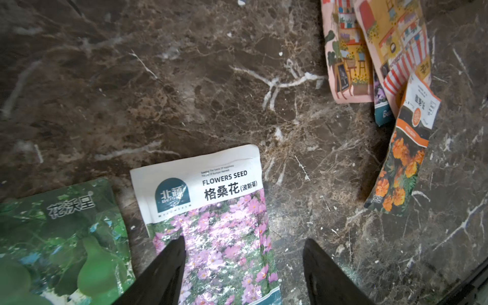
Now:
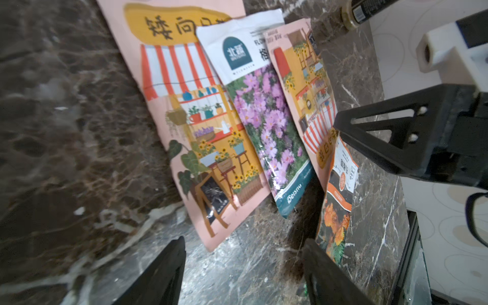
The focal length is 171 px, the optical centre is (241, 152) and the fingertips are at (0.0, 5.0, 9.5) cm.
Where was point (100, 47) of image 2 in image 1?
out of view
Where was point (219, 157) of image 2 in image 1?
[349, 56]
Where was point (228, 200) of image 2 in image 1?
[348, 85]
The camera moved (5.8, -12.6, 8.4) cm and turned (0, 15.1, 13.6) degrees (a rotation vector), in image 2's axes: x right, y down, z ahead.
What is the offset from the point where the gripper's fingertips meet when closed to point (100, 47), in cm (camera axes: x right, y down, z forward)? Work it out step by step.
In image 1: out of view, so can't triangulate
Depth ≈ 10.1 cm
Right of the camera ≈ -8.4 cm
Down from the camera ≈ -5.8 cm
Offset = (right, down, depth) - fingertips = (-8.4, -5.8, 10.1) - (0.0, 5.0, 9.5) = (-8.4, -10.8, 0.6) cm
If I closed now, would that point be between the fingertips? no
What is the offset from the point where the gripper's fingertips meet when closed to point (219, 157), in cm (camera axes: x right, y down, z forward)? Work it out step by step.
In image 1: (349, 56)
Lens distortion: small, but non-square pixels can throw off triangulation
Depth ≈ 13.3 cm
Right of the camera = (x - centre x) · depth / focal length = (219 - 241) · 13.3 / 171 = -1.7 cm
Down from the camera = (y - centre y) · depth / focal length = (157 - 152) · 13.3 / 171 = 0.4 cm
Offset = (right, down, depth) - fingertips = (-1.7, 0.4, 13.3) - (0.0, 5.0, 9.5) = (-1.7, -4.6, 3.8) cm
If I closed now, would that point be between the fingertips? no
